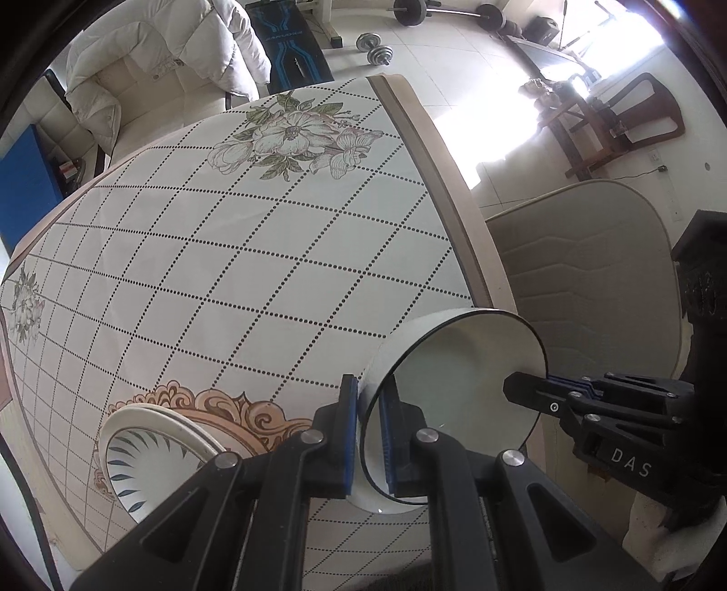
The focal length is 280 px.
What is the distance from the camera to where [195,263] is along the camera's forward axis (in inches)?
9.12

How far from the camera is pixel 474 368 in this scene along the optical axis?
150 millimetres

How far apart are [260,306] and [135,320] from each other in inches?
5.82

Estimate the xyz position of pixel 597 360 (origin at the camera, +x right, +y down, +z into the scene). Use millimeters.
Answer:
(371, 82, 322)

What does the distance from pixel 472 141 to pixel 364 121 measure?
1.10m

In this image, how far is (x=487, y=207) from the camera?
104.8 centimetres

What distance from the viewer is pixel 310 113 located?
253 millimetres

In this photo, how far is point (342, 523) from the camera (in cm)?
24.2

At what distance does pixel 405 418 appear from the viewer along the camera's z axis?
8.6 centimetres

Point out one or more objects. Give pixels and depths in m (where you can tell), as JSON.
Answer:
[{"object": "white armchair", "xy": [159, 59]}, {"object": "padded beige chair", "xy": [586, 291], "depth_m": 0.329}]

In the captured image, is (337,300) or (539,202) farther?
(539,202)

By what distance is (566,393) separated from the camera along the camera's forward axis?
10.9 cm

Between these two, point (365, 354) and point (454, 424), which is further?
point (365, 354)

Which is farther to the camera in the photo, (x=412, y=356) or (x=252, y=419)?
(x=252, y=419)

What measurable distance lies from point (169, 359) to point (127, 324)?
68mm

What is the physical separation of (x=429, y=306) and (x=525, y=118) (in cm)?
165.9

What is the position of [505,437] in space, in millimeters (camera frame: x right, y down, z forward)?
(83, 76, 136)

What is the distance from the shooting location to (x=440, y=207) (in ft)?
0.89
